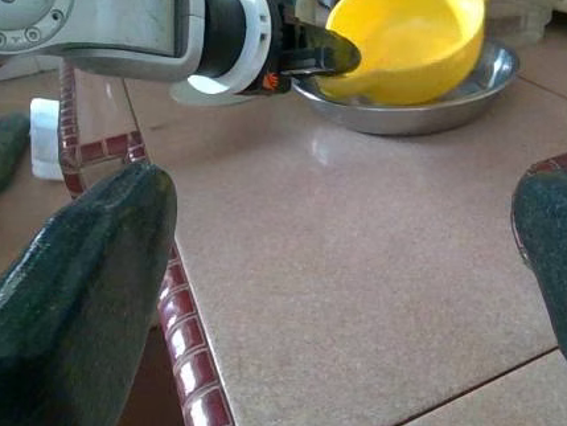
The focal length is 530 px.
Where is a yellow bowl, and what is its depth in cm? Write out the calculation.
Location: (414, 21)
Opposite edges: (328, 20), (483, 37)
Size in pixels = sqrt((483 - 328)**2 + (37 - 20)**2) = 156 px
True size ~ 10.8 cm
Distance from the camera = focal length * true size / size in pixels = 530 * 10.8 / 156 = 36.7 cm
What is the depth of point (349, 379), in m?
0.201
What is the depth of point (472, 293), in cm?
22.7
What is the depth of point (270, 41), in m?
0.287
